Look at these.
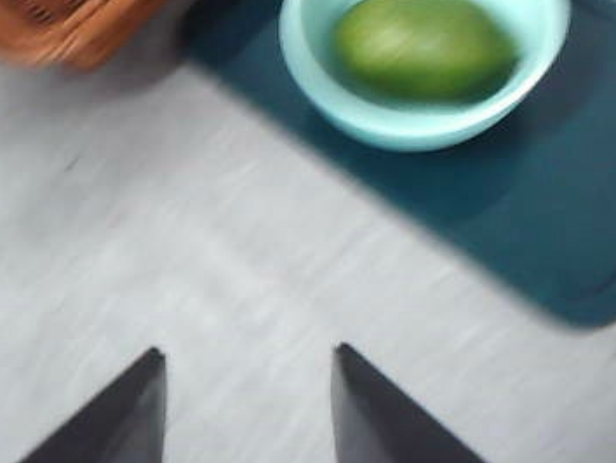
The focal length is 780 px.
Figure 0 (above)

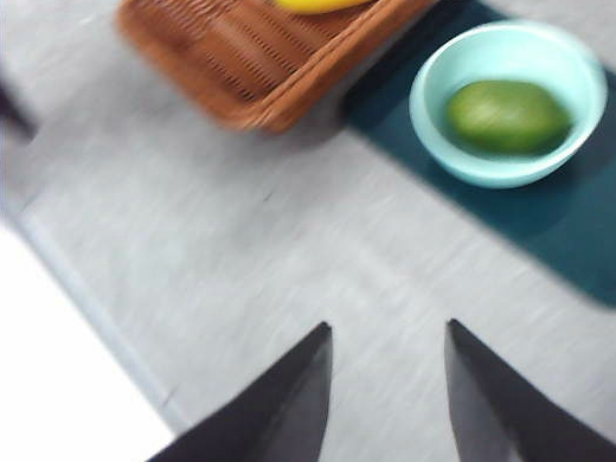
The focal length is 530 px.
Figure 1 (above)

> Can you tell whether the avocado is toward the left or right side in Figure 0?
right
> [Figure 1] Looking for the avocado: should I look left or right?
right
